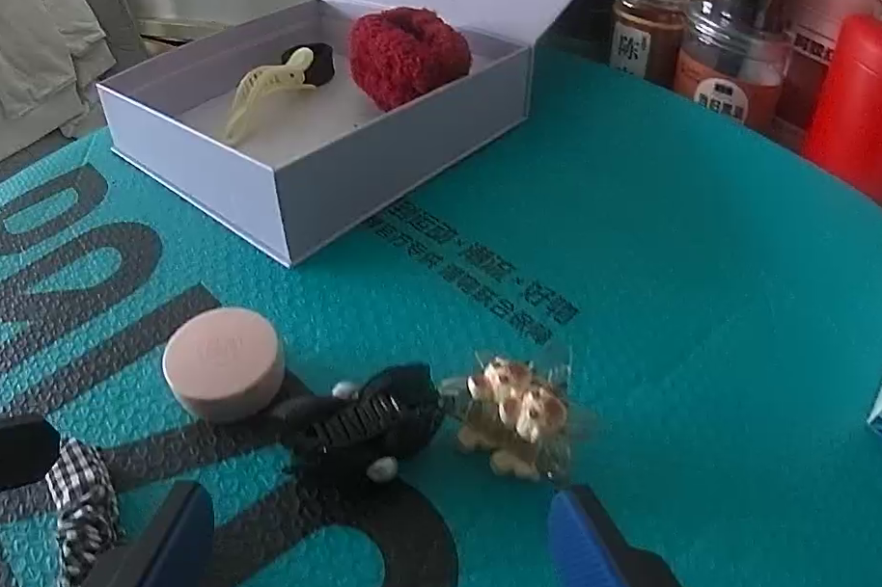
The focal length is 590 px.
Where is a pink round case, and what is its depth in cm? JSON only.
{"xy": [223, 363], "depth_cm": 24.1}
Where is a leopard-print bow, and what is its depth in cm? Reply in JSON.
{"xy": [515, 414], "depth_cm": 19.9}
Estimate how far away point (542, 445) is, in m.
0.194
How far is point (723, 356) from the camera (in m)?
0.258
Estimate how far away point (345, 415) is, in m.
0.218
